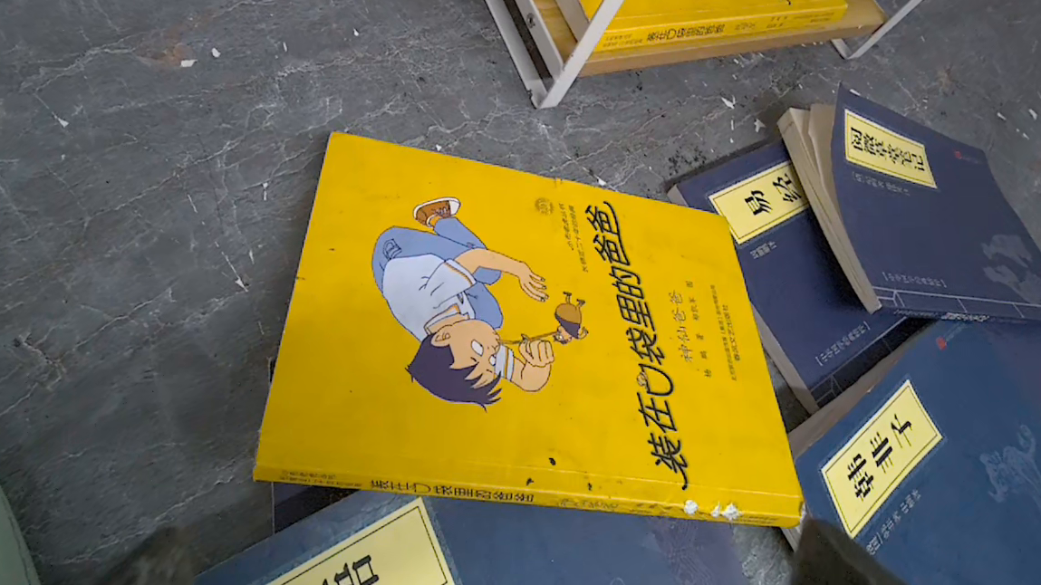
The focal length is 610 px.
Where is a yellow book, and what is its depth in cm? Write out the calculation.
Position in the image: (523, 344)
Opposite edges: (289, 305), (761, 350)
Span in the image = √((761 - 289)² + (350 - 305)²) = 474 px
Physical span ≈ 20.9 cm
Depth = focal length · physical span / span in the image = 610 · 20.9 / 474 = 26.9 cm
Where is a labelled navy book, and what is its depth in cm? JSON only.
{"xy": [933, 245], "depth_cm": 36.3}
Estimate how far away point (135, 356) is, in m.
0.232
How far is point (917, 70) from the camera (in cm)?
50.1
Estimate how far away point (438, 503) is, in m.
0.220
